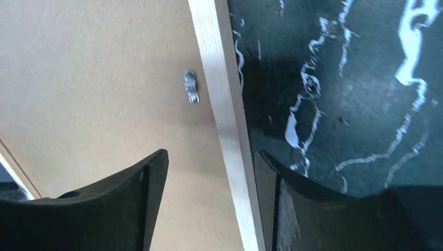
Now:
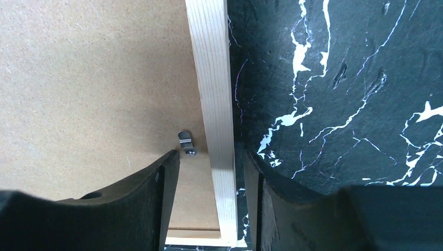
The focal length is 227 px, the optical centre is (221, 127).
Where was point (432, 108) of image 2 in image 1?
out of view
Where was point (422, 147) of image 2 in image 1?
out of view
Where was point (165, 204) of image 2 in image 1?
on the gripper
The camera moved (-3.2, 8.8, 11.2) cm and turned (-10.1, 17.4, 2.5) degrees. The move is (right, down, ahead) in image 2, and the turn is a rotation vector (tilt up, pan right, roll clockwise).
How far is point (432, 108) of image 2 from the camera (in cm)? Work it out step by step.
In image 1: out of view, so can't triangulate
Depth by eye ~ 13.0 cm
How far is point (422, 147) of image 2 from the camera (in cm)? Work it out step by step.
In image 1: out of view, so can't triangulate
Depth by eye ~ 14.8 cm
